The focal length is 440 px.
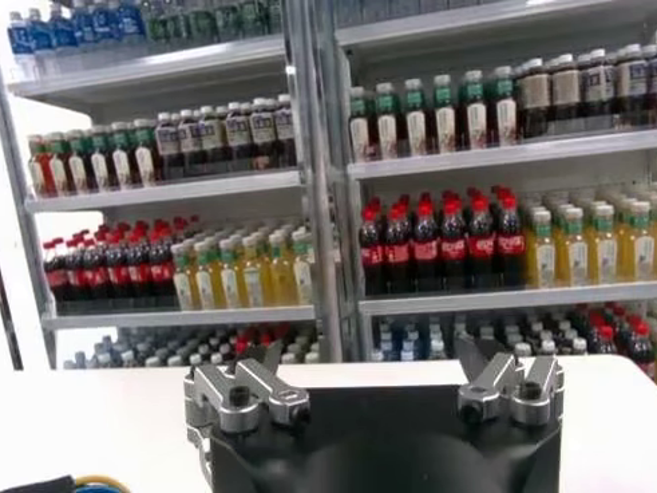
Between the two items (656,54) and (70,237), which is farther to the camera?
(70,237)

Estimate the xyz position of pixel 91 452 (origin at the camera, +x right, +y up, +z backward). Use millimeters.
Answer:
(-268, -233, -518)

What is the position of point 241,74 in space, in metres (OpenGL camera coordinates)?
(-0.255, 0.508, -1.338)

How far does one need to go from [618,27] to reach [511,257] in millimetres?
734

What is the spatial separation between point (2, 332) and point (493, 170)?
243.7 cm

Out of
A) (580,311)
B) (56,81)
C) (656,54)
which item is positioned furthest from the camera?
(56,81)

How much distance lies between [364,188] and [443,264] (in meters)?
0.39

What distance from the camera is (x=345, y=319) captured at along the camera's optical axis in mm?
1134

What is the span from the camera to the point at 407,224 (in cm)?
114.4

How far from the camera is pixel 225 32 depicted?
122.7 centimetres

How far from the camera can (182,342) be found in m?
1.48

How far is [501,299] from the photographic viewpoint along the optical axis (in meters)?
1.07

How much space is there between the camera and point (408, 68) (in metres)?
1.33

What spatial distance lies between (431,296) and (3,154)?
2.06 metres

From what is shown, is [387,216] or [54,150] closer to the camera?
[387,216]

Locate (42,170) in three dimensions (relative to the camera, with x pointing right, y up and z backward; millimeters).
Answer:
(-847, 224, -1374)

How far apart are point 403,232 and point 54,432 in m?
0.82

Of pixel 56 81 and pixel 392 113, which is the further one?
pixel 56 81

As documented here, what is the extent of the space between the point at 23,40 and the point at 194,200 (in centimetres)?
64.5

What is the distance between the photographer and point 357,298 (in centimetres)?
117.0

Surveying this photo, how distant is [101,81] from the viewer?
1291mm

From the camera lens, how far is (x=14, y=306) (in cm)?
227.2

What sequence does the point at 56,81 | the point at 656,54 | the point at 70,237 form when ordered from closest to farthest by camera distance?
the point at 656,54
the point at 56,81
the point at 70,237
